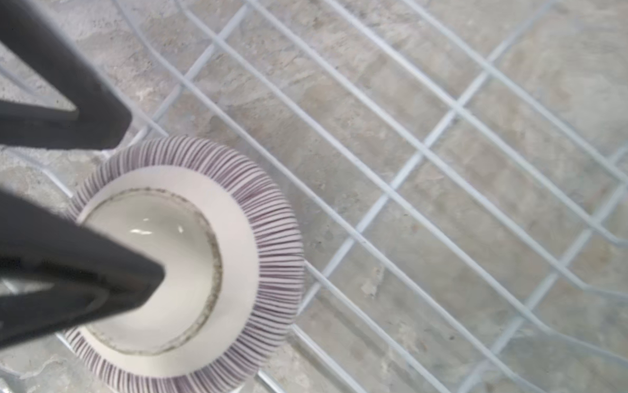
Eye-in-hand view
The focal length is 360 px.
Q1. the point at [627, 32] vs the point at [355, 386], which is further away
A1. The point at [627, 32]

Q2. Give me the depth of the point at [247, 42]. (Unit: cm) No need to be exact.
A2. Approx. 21 cm

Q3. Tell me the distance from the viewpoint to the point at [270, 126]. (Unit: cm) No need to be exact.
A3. Approx. 20 cm

